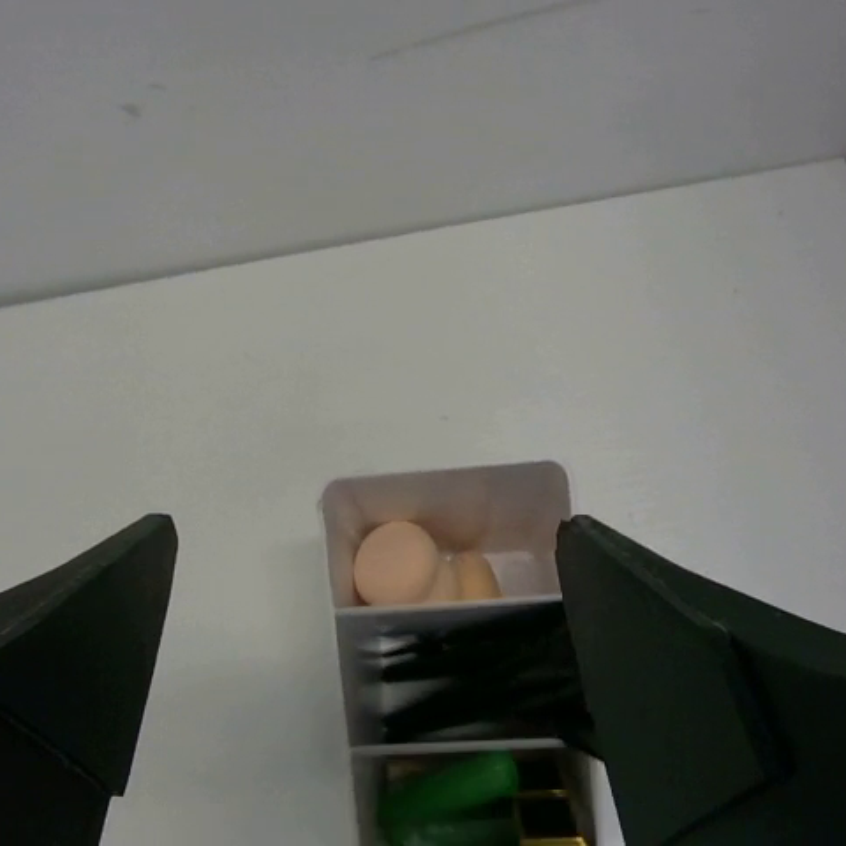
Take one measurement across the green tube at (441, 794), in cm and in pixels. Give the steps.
Actual size ~ 5.8 cm
Opposite edges: (379, 817), (515, 767)
Apparent size = sqrt((515 - 379)**2 + (817 - 767)**2) = 145 px
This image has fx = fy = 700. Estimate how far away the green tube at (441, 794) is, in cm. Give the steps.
Depth = focal length * actual size / apparent size = 700 * 5.8 / 145 = 28.0 cm
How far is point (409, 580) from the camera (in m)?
0.29
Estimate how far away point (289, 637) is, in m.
0.38
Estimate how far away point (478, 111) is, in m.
0.39
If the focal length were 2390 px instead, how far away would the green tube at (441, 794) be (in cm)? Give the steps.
Depth = focal length * actual size / apparent size = 2390 * 5.8 / 145 = 95.6 cm
